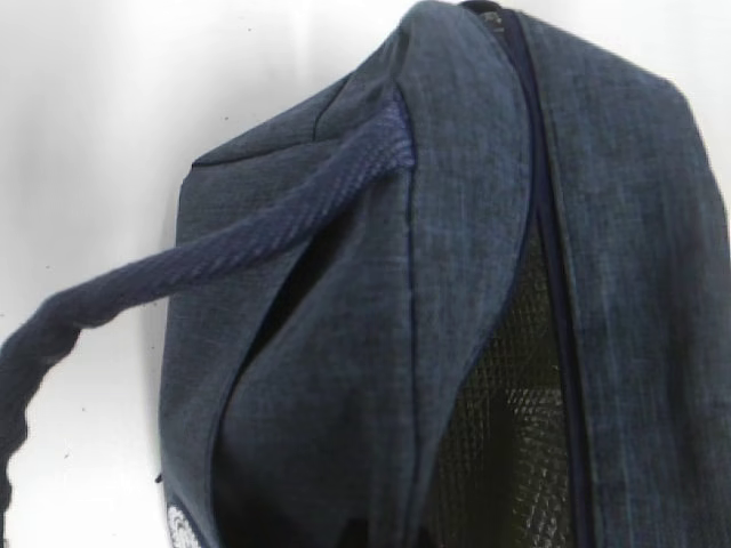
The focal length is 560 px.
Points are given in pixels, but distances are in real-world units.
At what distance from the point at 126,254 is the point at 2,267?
5.1 cm

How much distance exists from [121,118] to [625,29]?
0.322m

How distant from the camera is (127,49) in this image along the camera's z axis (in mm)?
273

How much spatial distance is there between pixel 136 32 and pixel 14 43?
0.174 feet

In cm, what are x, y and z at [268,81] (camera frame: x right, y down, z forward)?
(-5.2, -9.3, 29.6)

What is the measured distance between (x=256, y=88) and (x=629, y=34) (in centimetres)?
25.5

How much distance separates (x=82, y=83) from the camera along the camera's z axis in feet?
0.873

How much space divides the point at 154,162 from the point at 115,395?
113 mm

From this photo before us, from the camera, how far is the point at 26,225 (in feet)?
0.845

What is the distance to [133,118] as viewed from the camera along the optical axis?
27.3 cm

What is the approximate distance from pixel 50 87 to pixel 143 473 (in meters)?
0.186

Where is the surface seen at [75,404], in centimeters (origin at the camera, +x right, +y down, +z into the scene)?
(-13.5, 6.7, 26.1)

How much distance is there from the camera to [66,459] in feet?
0.849

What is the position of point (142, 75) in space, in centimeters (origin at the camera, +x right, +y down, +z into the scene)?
(-11.0, -8.9, 27.5)

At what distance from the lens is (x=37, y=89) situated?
10.23 inches

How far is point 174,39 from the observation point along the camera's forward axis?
0.281 metres

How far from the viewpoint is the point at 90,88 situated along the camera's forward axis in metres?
0.267

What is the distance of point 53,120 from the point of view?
0.262m
